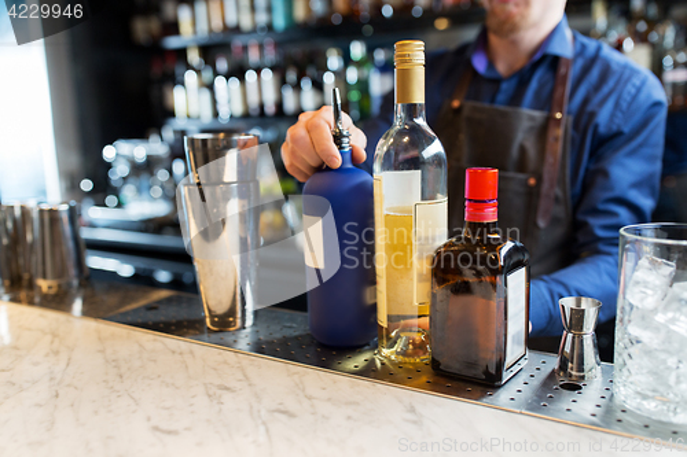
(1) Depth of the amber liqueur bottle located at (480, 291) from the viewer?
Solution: 73.1 centimetres.
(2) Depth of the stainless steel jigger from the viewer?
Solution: 77.3 centimetres.
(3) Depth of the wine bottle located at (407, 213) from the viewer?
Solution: 79.0 centimetres.
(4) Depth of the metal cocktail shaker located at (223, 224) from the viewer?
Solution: 91.3 centimetres.
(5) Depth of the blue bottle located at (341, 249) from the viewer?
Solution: 82.7 centimetres.
